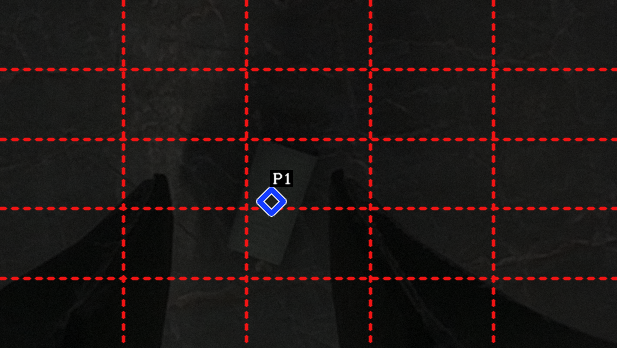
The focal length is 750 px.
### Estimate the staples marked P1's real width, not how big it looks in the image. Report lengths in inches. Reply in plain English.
Probably around 0.5 in.

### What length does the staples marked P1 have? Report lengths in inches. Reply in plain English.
It's about 1.0 in long.

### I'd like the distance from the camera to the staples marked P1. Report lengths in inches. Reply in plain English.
That's 6.1 in.

